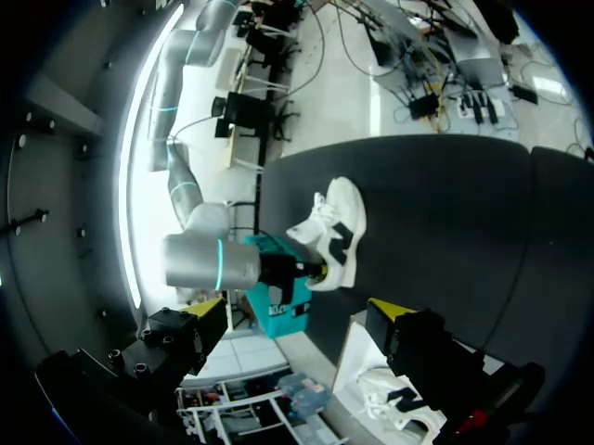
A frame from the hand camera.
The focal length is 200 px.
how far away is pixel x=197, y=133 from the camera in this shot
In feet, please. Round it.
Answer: 9
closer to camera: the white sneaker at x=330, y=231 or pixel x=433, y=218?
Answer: pixel x=433, y=218
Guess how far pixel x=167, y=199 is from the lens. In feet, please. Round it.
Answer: 9
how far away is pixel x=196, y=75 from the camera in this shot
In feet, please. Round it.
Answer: 8
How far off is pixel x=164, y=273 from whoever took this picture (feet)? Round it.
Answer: 1
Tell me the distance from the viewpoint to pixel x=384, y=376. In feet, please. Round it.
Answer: 1
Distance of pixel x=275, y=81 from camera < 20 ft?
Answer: Yes.
